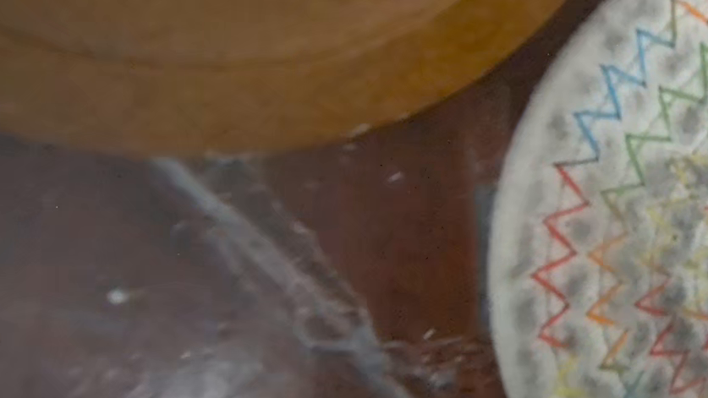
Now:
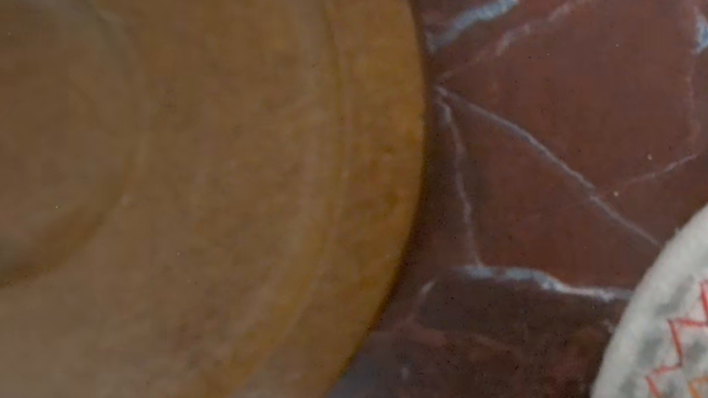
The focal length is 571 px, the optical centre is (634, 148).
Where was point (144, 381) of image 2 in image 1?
out of view
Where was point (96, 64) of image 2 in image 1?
out of view
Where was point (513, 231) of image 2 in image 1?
out of view
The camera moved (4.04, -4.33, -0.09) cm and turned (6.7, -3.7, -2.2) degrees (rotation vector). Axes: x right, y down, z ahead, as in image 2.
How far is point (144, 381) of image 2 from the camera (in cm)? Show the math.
Match in image 1: out of view, so can't triangulate
Depth by eye ≈ 7.4 cm
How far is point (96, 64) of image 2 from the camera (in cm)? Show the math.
Match in image 1: out of view, so can't triangulate
Depth by eye ≈ 7.2 cm
